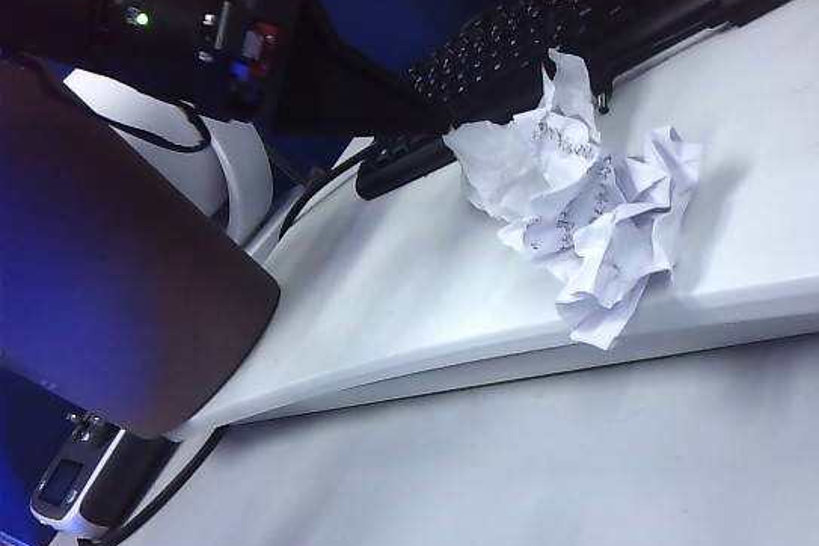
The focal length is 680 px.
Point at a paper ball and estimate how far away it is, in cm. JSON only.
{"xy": [582, 202], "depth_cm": 25.7}
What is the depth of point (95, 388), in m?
0.488
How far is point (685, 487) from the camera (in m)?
0.255
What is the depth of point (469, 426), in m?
0.368
